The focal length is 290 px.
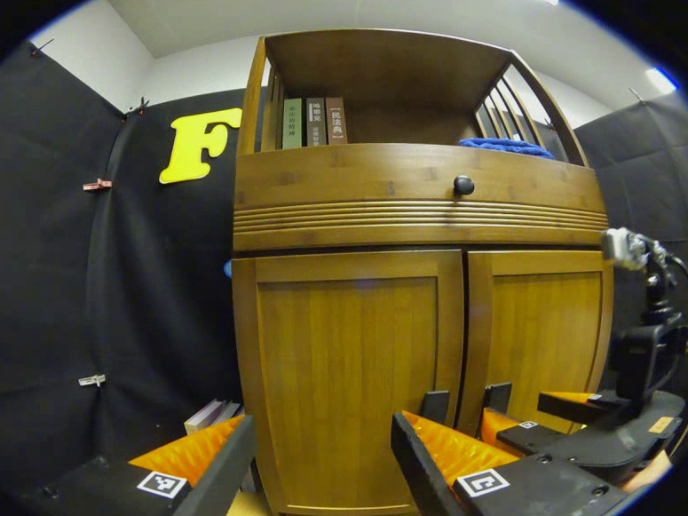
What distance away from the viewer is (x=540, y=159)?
12.50 inches

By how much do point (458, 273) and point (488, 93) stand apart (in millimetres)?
697

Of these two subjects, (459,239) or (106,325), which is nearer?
(459,239)

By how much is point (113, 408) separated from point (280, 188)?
0.971 metres

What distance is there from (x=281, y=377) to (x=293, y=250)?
182 millimetres

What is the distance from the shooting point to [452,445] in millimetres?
94

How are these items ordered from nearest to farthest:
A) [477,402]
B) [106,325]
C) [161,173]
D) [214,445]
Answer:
[214,445] → [477,402] → [106,325] → [161,173]

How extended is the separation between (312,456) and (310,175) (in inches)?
17.27

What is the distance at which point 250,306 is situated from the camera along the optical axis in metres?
0.322

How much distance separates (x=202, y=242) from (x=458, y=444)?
81.6cm

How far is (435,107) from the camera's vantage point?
0.750 metres

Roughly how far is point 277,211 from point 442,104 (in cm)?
73.7

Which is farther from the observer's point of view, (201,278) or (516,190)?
(201,278)

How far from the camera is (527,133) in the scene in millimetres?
539

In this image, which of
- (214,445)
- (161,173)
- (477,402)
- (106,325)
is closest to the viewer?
(214,445)

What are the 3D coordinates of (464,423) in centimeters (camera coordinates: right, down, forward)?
(17.0, 24.6, 29.8)

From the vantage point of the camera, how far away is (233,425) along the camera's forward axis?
11.6 centimetres

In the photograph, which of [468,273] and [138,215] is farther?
[138,215]

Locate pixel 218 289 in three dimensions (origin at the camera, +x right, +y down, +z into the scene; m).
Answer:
(-0.352, 0.098, 0.739)

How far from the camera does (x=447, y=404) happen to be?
278 mm

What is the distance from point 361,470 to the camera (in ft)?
1.005

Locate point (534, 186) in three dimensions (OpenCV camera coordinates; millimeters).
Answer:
(261, -117, 314)

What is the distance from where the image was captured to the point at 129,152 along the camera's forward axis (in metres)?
0.755
